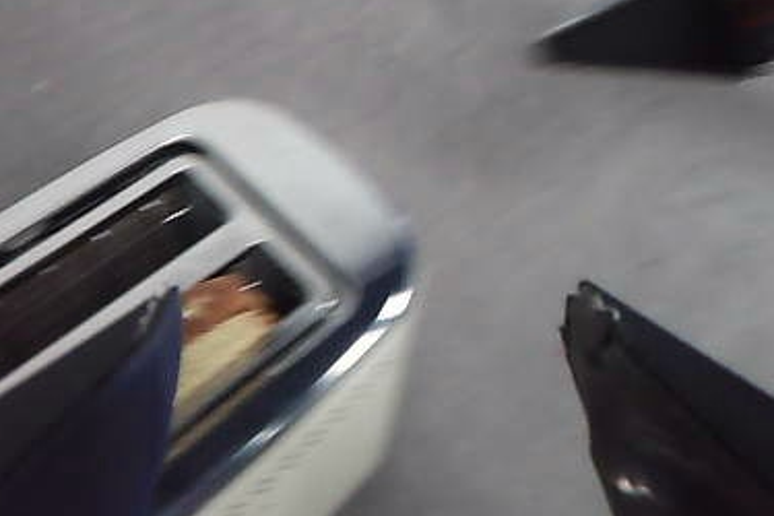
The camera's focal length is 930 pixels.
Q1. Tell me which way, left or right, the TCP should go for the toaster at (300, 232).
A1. left

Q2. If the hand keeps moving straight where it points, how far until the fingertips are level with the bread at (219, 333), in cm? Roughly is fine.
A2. 20

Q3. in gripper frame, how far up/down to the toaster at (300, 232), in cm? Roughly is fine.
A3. 11 down

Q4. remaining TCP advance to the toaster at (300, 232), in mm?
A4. 249

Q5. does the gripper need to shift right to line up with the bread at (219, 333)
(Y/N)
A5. N

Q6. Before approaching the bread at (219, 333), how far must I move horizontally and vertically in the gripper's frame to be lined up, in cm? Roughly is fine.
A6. 6 left and 13 down

